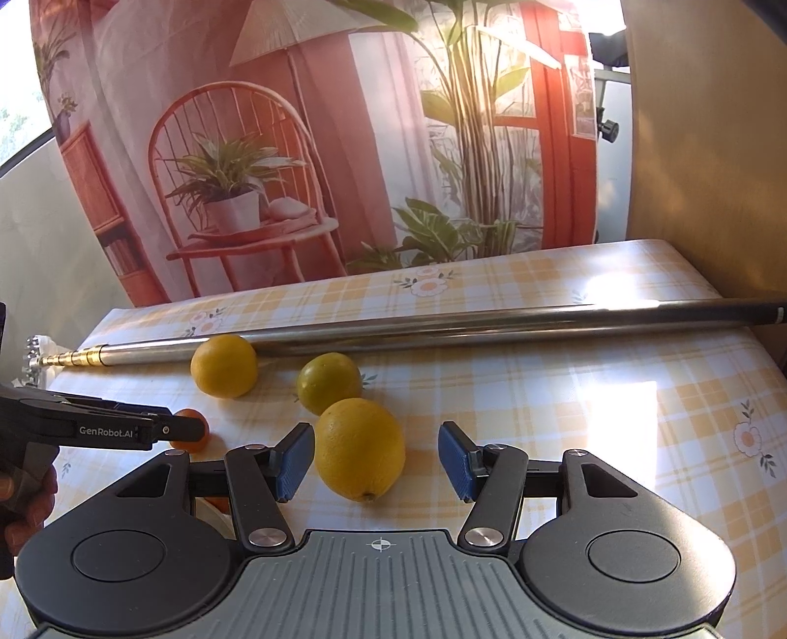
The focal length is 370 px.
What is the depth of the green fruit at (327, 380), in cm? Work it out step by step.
Real size ≈ 4.8 cm
Edges: (297, 395), (357, 367)
Size in pixels = √((357 − 297)² + (395 − 367)²) = 66 px
Distance from the camera = focal length × real size ÷ size in pixels = 370 × 4.8 ÷ 66 = 26.9 cm
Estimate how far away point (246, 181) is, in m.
0.658
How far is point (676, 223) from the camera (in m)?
0.348
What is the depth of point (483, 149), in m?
0.537
